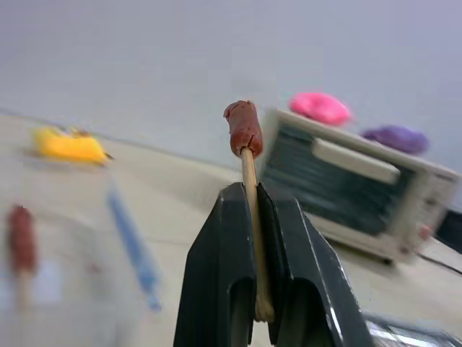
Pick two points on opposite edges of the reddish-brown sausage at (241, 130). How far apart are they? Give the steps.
Real span ≈ 1.4 cm
Endpoints: (229, 133), (259, 127)
Span in pixels = sqrt((259 - 229)^2 + (133 - 127)^2) = 31 px
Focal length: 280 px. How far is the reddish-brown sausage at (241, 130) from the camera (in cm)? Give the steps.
Depth = focal length * real span / span in pixels = 280 * 1.4 / 31 = 12.6 cm
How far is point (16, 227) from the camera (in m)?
0.245
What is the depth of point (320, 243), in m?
0.067
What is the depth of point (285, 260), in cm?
6.2
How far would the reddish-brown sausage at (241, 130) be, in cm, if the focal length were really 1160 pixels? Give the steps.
Depth = focal length * real span / span in pixels = 1160 * 1.4 / 31 = 52.4 cm
